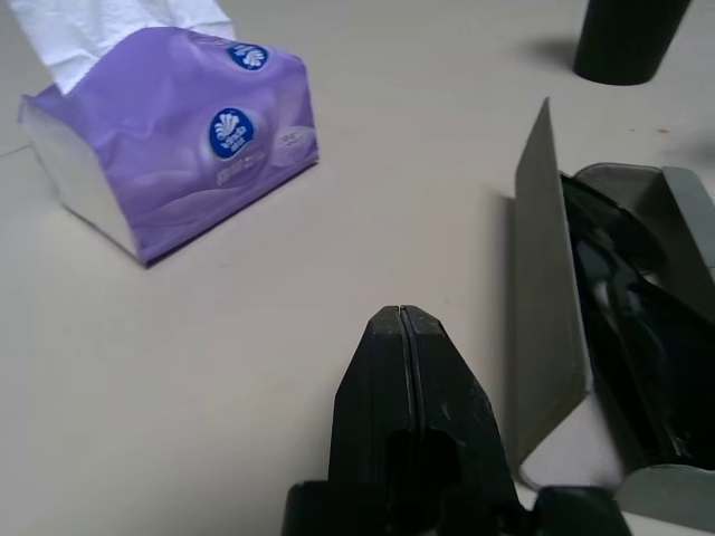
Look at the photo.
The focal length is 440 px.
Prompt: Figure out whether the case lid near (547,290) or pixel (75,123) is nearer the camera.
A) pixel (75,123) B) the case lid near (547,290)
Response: B

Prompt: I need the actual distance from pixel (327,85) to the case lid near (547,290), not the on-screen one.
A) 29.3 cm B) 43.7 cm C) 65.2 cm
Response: A

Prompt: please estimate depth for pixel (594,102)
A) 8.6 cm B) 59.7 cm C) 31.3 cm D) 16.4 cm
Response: C

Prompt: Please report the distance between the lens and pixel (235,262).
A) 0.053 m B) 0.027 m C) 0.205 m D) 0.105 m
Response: C

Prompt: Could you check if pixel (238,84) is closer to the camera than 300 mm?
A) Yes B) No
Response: A

